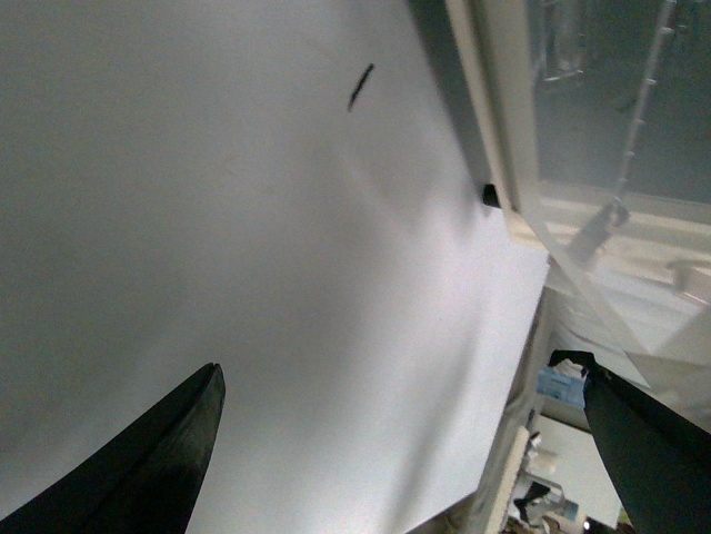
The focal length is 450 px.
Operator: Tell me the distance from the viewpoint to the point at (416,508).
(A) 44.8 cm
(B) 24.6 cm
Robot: (A) 44.8 cm
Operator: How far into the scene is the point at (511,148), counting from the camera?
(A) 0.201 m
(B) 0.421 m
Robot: (A) 0.201 m
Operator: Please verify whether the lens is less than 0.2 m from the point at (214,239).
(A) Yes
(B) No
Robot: (A) Yes
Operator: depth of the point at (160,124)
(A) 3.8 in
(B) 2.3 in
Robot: (A) 3.8 in
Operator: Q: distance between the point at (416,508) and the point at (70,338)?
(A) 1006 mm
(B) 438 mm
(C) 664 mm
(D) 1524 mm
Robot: (B) 438 mm
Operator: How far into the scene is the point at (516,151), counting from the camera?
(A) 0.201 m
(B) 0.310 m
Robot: (A) 0.201 m
